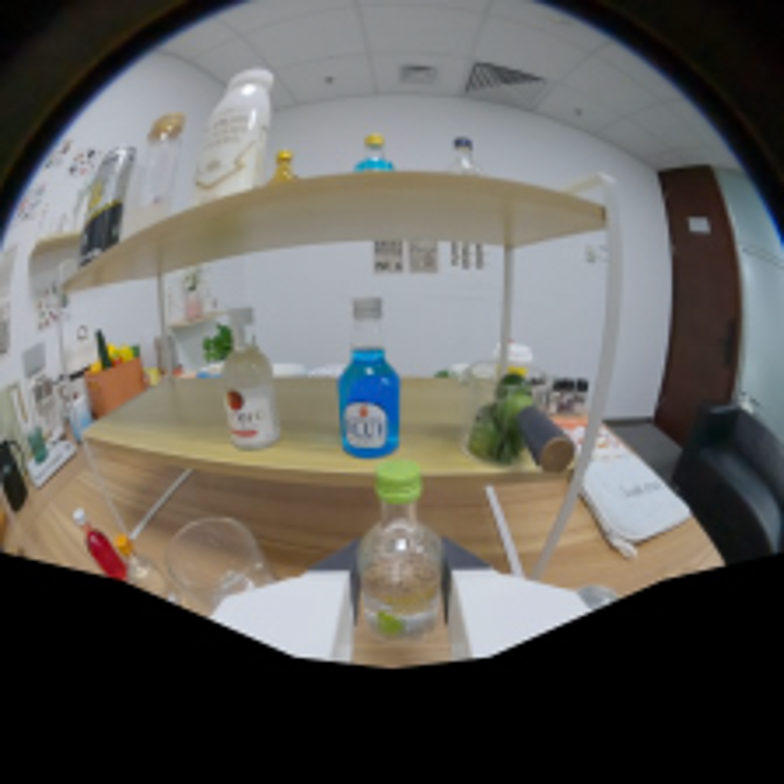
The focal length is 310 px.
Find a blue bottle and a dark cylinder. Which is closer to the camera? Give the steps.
Blue bottle: pixel (369, 404), depth ≈ 18.0 cm
Dark cylinder: pixel (547, 439), depth ≈ 12.4 cm
Compare the depths: 12.4 < 18.0
Answer: dark cylinder
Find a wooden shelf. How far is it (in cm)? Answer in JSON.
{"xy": [316, 432], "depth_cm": 22.9}
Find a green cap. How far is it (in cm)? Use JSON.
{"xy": [397, 484], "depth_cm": 9.8}
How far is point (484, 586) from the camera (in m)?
0.078
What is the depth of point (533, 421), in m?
0.144
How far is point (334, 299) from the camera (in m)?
1.914
